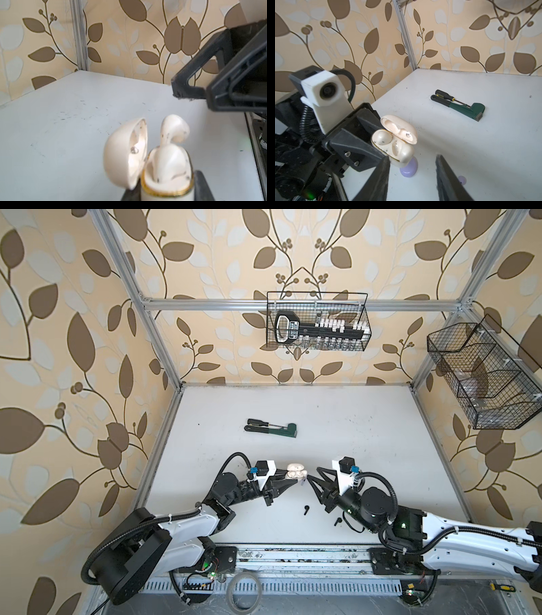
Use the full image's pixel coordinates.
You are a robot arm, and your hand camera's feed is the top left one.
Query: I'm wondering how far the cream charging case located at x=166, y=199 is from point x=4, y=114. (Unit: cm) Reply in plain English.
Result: Taking depth into account, point x=4, y=114 and the cream charging case located at x=166, y=199 are 60.1 centimetres apart.
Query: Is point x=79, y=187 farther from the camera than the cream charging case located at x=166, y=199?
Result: yep
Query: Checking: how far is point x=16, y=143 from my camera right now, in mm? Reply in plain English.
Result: Relative to the camera, point x=16, y=143 sits at a depth of 458 millimetres.
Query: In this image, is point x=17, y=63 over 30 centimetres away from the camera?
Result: yep
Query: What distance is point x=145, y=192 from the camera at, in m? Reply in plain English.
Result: Point x=145, y=192 has a depth from the camera of 0.081 metres.
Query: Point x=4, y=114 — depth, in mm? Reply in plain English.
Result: Point x=4, y=114 is at a depth of 566 millimetres.
